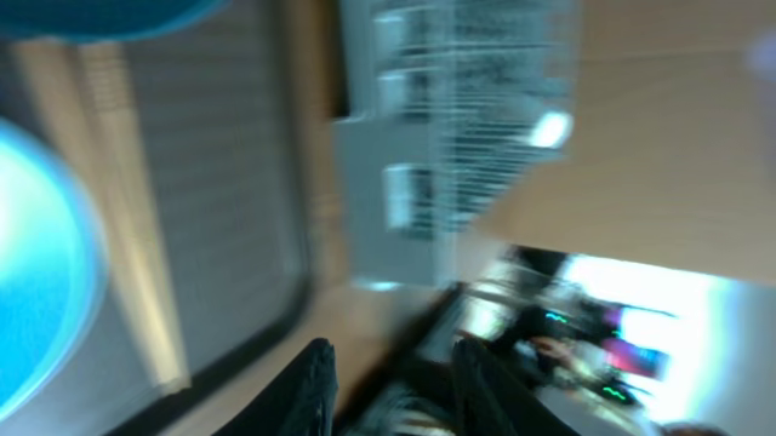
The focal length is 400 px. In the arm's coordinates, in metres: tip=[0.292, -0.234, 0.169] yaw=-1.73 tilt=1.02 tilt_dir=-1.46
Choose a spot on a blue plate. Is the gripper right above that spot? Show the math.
Blue plate: at (52, 264)
Spot straight below the gripper: (75, 241)
Gap right in the picture ≈ -0.019 m
Gap up in the picture ≈ 0.001 m
Picture right, in the arm's axes = (cos(yaw), sin(yaw)) = (cos(-1.73), sin(-1.73)) = (-0.159, -0.987)
Picture up, in the arm's axes = (-sin(yaw), cos(yaw)) = (0.987, -0.159)
Move = gap right × picture right + gap up × picture up = -0.019 × (-0.159, -0.987) + 0.001 × (0.987, -0.159) = (0.004, 0.019) m
Goal = tip + move = (0.292, -0.234) + (0.004, 0.019) = (0.296, -0.215) m
Length of the move = √(0.004² + 0.019²) = 0.019 m
Lined up (within 0.02 m)? 0.019 < 0.02, so yes
